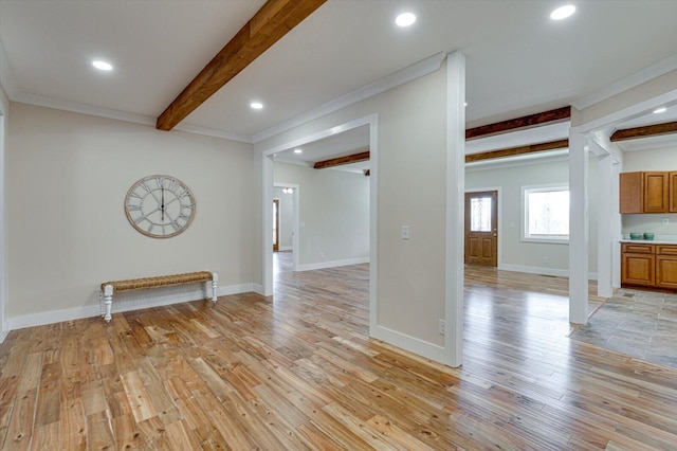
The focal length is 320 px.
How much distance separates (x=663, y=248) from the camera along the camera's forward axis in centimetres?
546

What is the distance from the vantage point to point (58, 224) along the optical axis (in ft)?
12.9

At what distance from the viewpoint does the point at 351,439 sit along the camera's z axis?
1833 mm

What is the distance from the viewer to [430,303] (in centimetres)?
287

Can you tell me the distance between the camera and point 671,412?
2.12m

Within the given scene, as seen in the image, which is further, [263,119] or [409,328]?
[263,119]

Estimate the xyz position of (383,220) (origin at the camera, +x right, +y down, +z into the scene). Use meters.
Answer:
(0.47, -0.05, 3.29)

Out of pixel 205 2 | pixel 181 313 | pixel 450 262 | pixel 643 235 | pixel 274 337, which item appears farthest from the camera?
pixel 643 235

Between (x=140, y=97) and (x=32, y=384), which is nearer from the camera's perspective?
(x=32, y=384)

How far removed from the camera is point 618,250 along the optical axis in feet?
19.2

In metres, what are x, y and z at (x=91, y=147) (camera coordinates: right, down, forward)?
(-3.22, -1.01, 4.15)

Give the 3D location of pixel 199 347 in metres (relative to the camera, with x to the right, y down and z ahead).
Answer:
(-1.38, 1.21, 3.15)

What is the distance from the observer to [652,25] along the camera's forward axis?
2316mm

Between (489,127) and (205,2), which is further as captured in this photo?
(489,127)

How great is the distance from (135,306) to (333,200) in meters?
5.21

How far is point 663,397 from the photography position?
7.52ft

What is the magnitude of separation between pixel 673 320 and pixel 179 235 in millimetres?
6793

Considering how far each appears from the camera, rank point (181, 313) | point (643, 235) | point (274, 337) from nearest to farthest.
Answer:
point (274, 337) → point (181, 313) → point (643, 235)

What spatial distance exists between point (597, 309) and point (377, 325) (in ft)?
11.3

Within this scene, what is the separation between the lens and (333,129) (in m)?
3.84

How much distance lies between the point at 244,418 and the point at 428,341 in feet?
5.44

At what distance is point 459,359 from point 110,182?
472cm

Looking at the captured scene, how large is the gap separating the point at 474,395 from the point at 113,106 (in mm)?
5053
